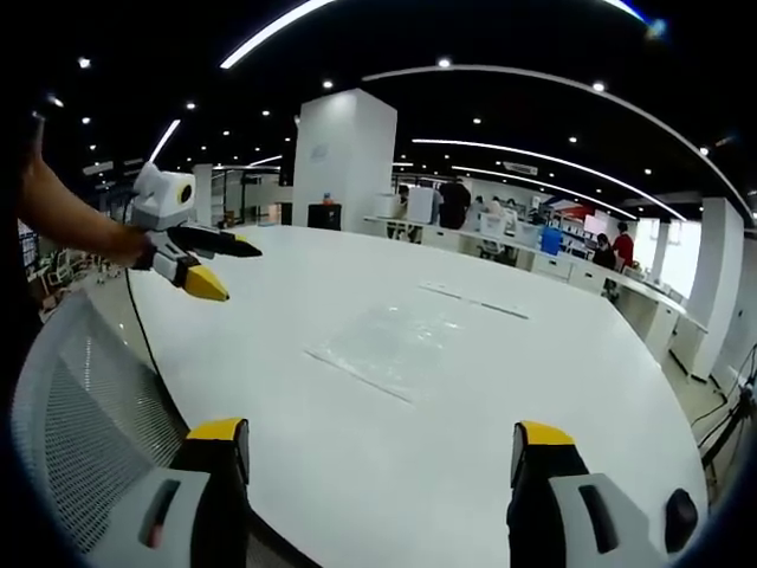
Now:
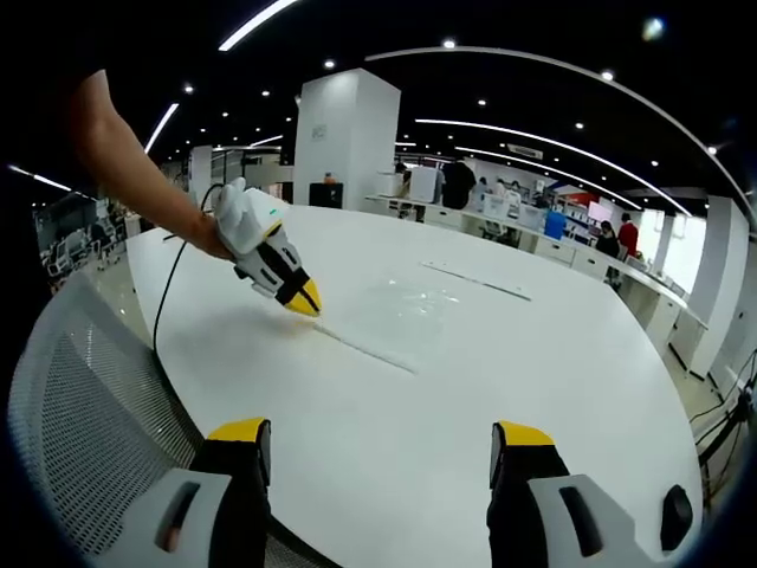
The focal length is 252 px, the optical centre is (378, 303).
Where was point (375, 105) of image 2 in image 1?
[373, 126]
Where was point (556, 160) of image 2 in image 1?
[551, 175]
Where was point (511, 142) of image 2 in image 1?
[507, 159]
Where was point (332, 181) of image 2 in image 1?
[331, 202]
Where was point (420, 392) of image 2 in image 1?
[420, 417]
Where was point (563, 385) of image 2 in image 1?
[563, 404]
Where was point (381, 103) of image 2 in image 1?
[378, 123]
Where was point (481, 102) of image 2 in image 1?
[477, 120]
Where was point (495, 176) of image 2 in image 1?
[490, 194]
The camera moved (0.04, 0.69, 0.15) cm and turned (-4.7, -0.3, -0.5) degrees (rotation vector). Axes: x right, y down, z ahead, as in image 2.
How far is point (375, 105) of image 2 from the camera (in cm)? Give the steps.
Match in image 1: (373, 126)
Lens distortion: too large to triangulate
Depth by eye ≈ 249.1 cm
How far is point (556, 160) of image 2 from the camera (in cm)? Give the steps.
Match in image 1: (551, 175)
Lens distortion: too large to triangulate
Depth by eye ≈ 419.9 cm
